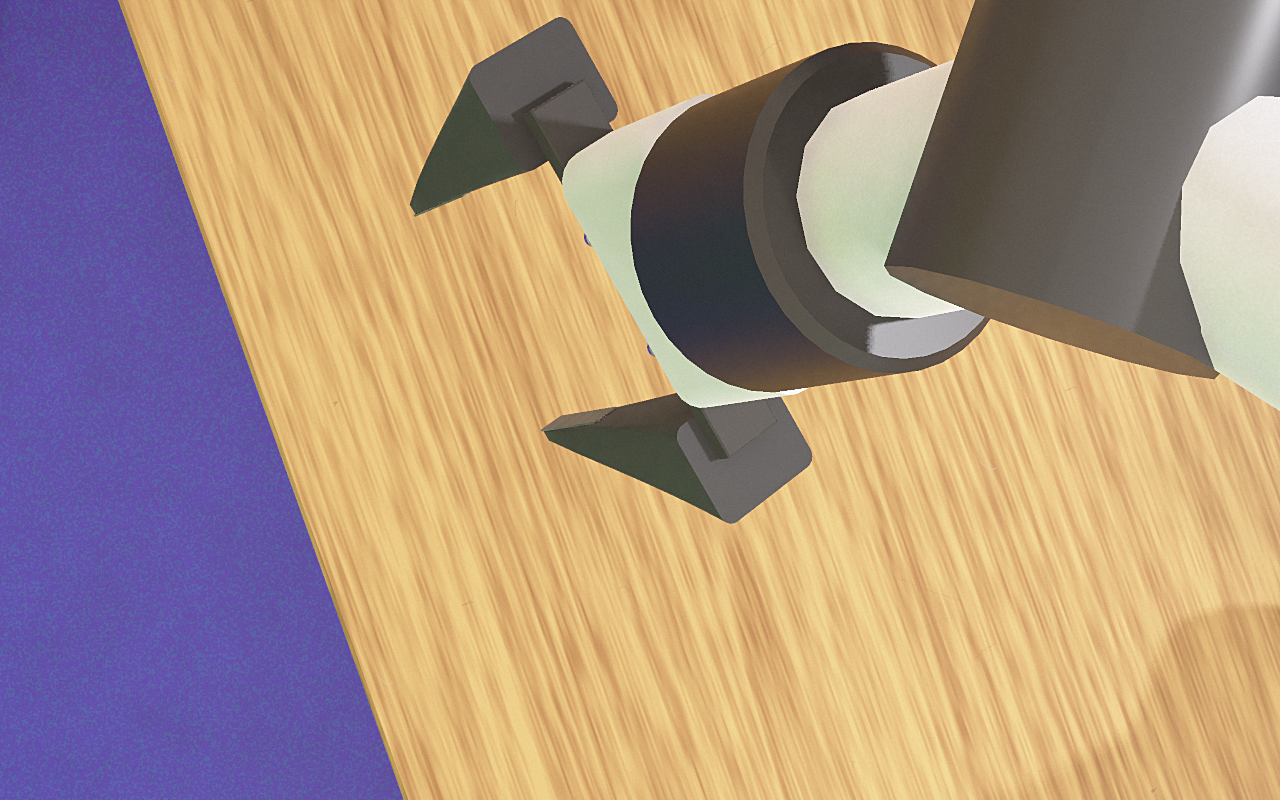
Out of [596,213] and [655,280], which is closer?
[655,280]

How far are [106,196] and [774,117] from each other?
1.108 meters

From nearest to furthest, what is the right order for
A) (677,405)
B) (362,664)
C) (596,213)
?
(596,213) < (677,405) < (362,664)

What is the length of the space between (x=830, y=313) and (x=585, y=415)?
19.9 cm

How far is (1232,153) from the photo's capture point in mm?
347

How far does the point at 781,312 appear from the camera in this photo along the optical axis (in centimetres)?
43.0

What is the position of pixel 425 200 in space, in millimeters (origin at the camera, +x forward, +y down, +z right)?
(609, -61, -65)

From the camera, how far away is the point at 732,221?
1.416ft

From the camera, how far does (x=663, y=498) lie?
73.9 cm

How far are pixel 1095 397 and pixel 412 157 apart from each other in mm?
268

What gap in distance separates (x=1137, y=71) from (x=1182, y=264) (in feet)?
0.114

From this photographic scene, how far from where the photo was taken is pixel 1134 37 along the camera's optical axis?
1.144ft

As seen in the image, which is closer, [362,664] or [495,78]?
[495,78]

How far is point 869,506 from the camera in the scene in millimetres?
739

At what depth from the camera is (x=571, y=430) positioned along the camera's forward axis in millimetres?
618

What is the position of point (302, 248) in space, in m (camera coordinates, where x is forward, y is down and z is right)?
(0.739, -0.056, -0.125)

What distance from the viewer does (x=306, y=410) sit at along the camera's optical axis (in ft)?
2.425

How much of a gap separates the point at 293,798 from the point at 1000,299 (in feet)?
3.846

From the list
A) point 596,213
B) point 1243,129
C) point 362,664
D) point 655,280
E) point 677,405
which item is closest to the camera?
point 1243,129

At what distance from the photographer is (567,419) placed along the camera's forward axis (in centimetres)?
62.9

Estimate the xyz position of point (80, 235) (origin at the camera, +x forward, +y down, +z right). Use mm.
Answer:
(1453, -120, -407)

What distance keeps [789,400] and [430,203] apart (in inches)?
7.39
